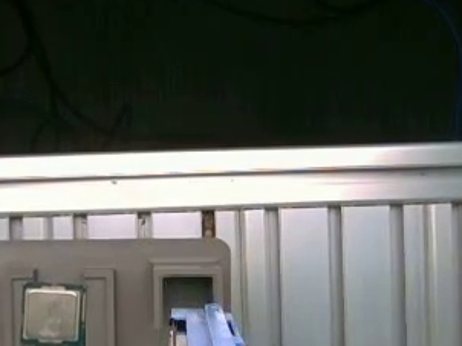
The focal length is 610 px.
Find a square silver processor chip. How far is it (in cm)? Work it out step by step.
Position in the image: (51, 306)
Opposite edges: (51, 344), (54, 286)
Size in the image = sqrt((54 - 51)^2 + (344 - 286)^2) = 58 px
Physical size: about 3.4 cm
Distance from the camera = focal length * physical size / size in the image = 610 * 3.4 / 58 = 35.8 cm
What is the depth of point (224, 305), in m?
0.371
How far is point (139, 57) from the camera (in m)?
1.207
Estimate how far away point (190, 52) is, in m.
1.210
